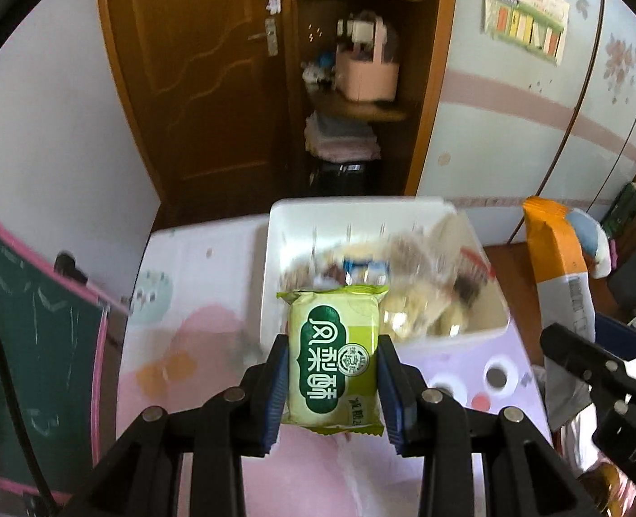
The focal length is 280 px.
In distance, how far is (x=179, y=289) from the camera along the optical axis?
44.1 centimetres

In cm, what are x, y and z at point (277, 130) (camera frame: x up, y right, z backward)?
(68.3, -22.1, -136.1)

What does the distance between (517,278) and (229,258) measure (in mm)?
1474

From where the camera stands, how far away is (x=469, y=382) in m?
0.328

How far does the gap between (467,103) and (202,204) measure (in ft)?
4.893

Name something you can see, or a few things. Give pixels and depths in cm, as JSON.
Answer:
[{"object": "pastel-print table", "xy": [186, 342], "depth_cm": 38.0}, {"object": "white bin", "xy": [488, 307], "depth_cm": 33.9}]

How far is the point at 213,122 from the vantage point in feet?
4.108

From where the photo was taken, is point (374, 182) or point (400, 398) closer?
point (400, 398)

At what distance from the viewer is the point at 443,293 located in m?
0.368

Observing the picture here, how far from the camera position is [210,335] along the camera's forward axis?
38.8 centimetres

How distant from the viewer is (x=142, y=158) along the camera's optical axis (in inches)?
50.37

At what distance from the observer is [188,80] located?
103.8 centimetres

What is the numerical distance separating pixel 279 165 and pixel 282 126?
252 mm

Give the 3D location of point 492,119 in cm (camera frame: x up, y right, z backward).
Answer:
(50.2, 60.8, -74.8)

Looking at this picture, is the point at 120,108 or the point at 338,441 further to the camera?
the point at 120,108

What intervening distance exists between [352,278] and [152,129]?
1440mm

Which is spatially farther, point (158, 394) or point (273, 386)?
point (158, 394)

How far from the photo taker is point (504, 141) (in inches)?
32.41
